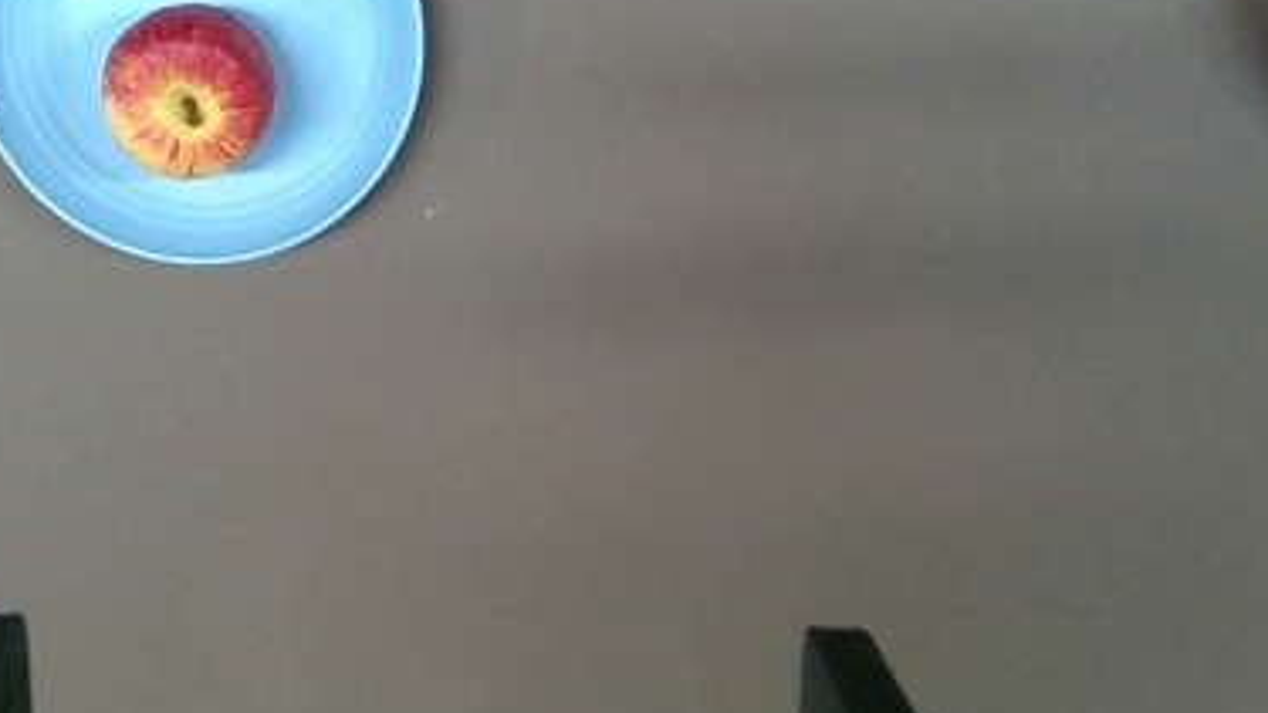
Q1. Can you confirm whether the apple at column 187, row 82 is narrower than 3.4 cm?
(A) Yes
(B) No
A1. B

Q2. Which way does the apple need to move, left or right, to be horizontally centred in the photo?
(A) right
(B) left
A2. A

